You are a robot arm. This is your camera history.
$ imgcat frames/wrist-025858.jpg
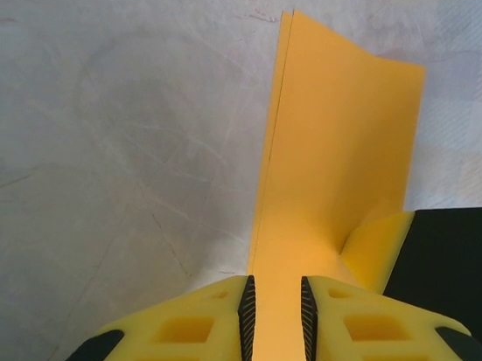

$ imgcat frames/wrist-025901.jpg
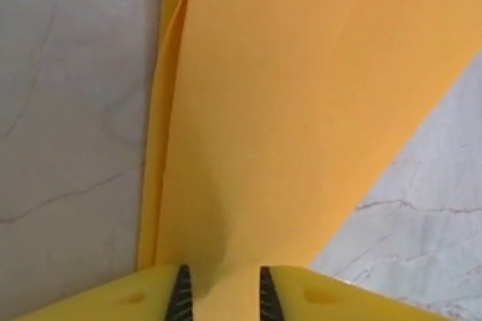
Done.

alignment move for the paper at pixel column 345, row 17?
0.021 metres right and 0.037 metres up, roughly.
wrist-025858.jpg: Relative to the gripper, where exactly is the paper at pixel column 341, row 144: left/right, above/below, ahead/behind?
The move is 0.027 metres right, 0.017 metres up and 0.063 metres forward.
